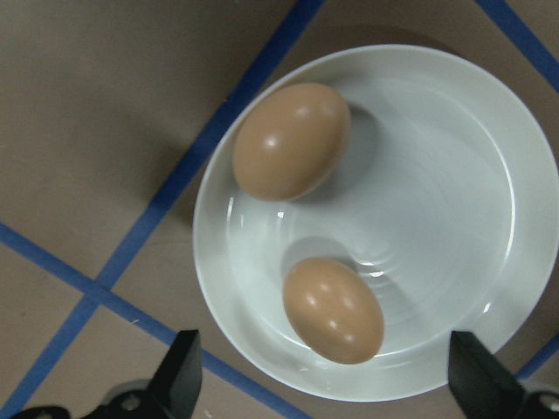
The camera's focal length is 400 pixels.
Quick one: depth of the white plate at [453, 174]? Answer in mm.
209 millimeters

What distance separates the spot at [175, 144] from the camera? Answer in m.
0.197 meters

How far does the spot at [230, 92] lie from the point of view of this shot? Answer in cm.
19.2 centimeters

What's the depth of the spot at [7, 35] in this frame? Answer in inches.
7.0 inches

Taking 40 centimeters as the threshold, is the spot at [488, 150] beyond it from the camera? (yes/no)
no

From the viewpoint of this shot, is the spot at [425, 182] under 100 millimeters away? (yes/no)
no

